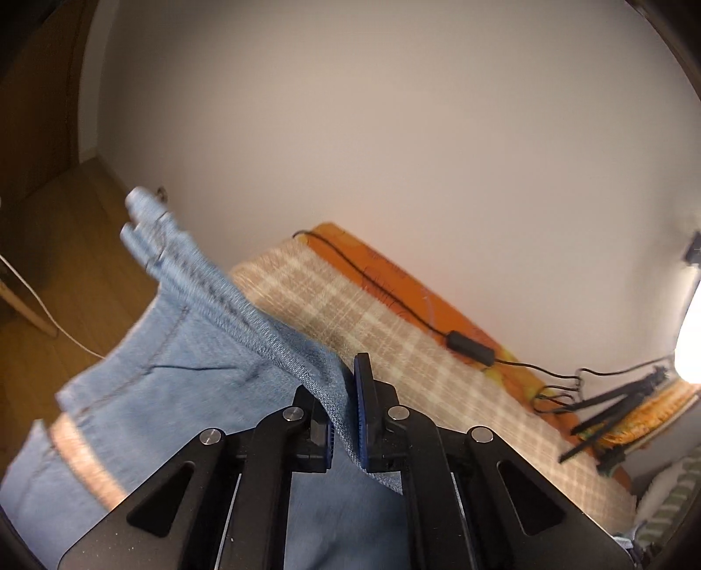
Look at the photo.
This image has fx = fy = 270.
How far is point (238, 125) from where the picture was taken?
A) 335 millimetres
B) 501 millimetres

A

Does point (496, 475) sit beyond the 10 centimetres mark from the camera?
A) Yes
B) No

B

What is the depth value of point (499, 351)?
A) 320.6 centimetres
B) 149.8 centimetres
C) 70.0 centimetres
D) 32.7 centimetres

D

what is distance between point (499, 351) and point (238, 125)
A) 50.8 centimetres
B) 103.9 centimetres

A

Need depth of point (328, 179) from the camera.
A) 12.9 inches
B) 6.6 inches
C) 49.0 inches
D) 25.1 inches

A

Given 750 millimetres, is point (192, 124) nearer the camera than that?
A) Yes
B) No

A

